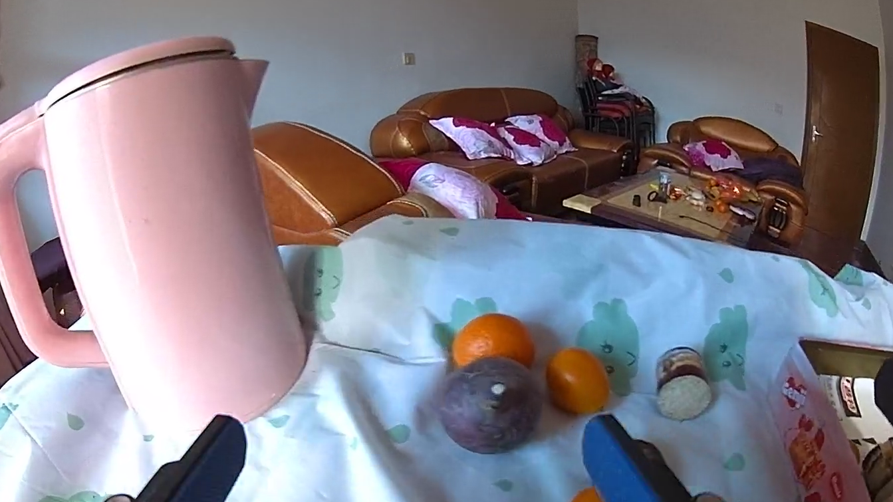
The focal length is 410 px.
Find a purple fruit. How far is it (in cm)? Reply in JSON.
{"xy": [489, 404], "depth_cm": 17.4}
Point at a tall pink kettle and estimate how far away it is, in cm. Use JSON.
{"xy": [141, 146], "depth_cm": 14.7}
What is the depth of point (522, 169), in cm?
217.0
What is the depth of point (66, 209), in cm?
15.0
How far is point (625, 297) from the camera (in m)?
0.248
